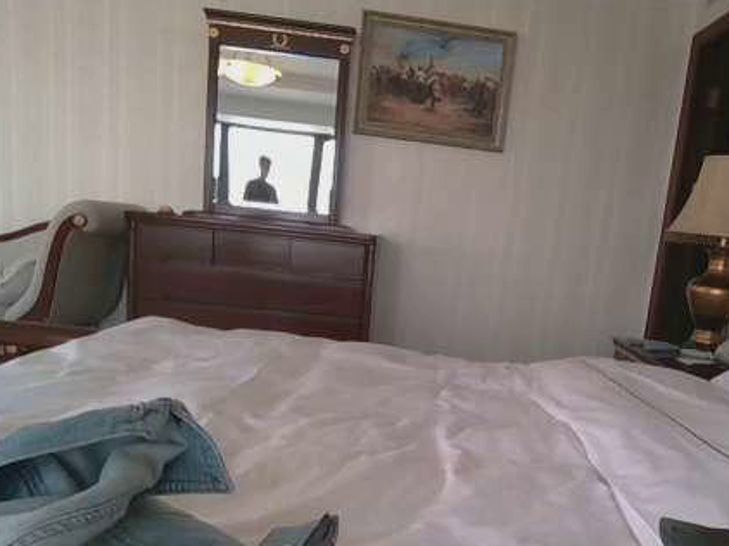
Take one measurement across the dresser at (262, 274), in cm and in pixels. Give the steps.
Real size ≈ 114.8 cm
Opposite edges: (130, 262), (371, 285)
Apparent size = √((371 - 130)² + (285 - 262)²) = 242 px
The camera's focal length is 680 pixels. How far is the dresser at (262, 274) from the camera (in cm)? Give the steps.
Depth = focal length × real size / apparent size = 680 × 114.8 / 242 = 322.6 cm
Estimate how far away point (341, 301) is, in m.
3.34
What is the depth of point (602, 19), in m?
3.67
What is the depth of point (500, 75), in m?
3.67
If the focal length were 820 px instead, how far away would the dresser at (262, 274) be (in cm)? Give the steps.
Depth = focal length × real size / apparent size = 820 × 114.8 / 242 = 389.0 cm
